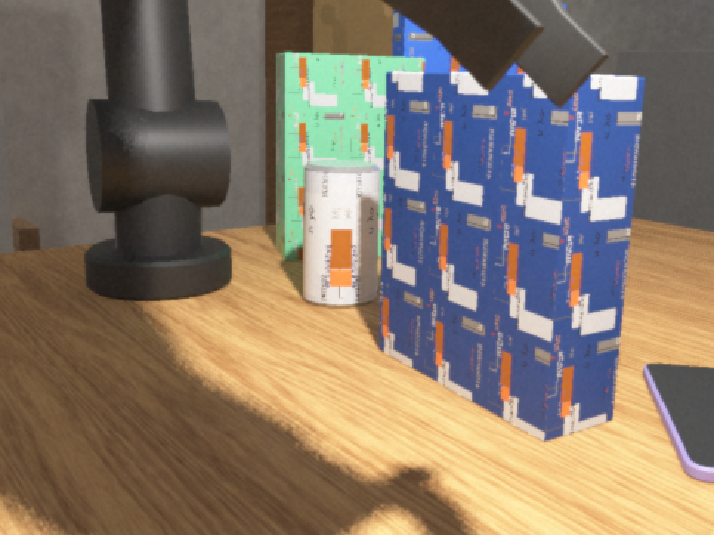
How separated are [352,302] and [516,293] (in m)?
0.249

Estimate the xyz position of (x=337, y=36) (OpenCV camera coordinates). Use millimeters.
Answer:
(-44, -532, 1750)

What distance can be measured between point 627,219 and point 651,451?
127 millimetres

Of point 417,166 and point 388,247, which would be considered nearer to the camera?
point 417,166

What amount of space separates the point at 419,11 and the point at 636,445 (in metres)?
0.309

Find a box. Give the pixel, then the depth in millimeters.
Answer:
[509,241], 429 millimeters

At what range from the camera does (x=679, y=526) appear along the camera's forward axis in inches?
13.56

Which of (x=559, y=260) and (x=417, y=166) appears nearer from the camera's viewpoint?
(x=559, y=260)

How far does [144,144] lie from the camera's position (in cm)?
65.3

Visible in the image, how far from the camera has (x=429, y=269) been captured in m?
0.498

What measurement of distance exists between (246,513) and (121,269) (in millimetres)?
363

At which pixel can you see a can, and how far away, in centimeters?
(340, 232), 64.2 centimeters

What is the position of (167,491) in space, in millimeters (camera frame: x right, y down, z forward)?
(-89, 106, 372)

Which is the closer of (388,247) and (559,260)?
(559,260)

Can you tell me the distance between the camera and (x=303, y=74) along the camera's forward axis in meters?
0.786

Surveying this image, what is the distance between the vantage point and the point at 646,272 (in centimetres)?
80.7

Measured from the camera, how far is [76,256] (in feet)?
2.731

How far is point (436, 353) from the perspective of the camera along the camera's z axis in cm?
50.1

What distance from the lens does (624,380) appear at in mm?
512
